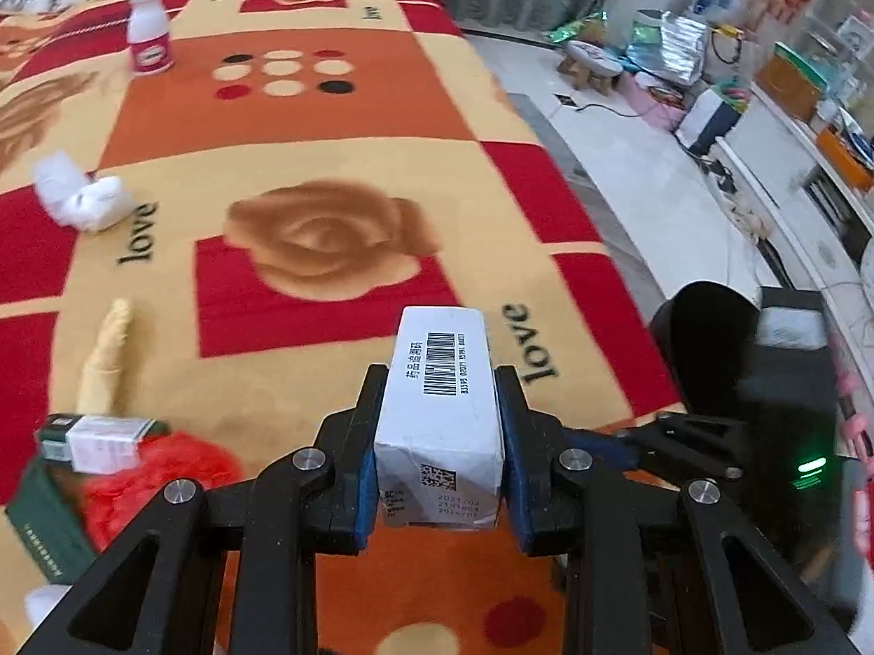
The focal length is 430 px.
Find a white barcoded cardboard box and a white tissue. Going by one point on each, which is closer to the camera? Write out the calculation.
White barcoded cardboard box: pixel (440, 443), depth ≈ 8.6 cm
White tissue: pixel (82, 203), depth ≈ 21.5 cm
Depths: 8.6 < 21.5
Closer to the camera: white barcoded cardboard box
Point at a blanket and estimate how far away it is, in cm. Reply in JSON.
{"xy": [327, 165], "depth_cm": 31.7}
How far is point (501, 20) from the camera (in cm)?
200.4
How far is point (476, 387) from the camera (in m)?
0.10
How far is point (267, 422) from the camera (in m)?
0.20
